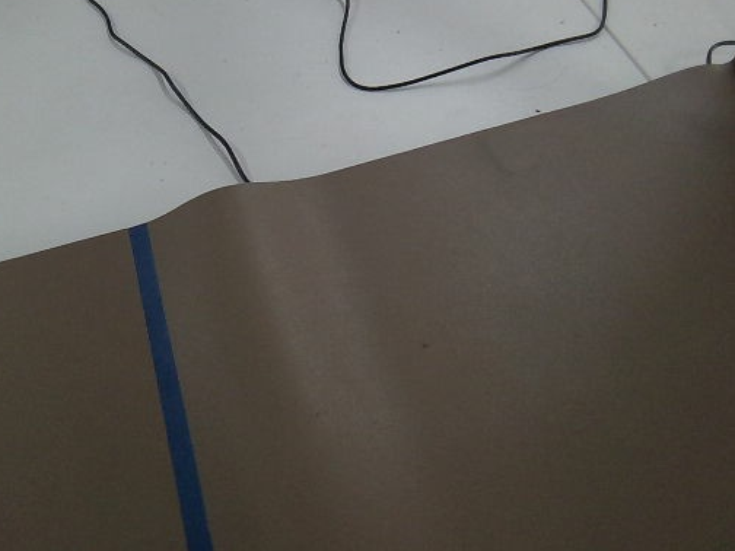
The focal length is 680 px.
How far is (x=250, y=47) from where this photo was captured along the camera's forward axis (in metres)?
0.589

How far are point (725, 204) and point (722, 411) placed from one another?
0.388ft

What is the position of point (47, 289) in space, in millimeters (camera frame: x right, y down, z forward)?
(-163, 7, 337)

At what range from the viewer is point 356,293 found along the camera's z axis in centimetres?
33.6

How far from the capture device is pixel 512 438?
29.8 centimetres

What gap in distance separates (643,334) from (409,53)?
0.351 metres

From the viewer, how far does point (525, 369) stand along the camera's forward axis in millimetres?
315

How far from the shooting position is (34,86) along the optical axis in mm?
563

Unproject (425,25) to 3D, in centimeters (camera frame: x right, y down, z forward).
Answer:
(5.1, -22.2, 60.3)

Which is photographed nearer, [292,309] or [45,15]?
[292,309]

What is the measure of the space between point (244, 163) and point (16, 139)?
19.0 cm

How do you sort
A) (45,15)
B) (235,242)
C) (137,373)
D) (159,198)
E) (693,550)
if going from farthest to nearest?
(45,15), (159,198), (235,242), (137,373), (693,550)

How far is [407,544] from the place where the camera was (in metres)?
0.275

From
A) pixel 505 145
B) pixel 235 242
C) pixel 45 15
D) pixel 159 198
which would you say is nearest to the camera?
pixel 235 242

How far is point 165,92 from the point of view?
560 mm

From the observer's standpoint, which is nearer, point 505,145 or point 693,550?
point 693,550

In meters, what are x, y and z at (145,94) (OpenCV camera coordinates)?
(-0.187, -0.153, 0.559)

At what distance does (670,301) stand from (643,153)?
3.69 inches

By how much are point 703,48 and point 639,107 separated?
0.244 metres

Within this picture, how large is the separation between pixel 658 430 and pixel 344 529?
0.463 ft

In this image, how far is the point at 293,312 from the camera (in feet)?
1.084

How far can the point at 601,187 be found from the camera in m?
0.371

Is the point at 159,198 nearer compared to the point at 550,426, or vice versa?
the point at 550,426
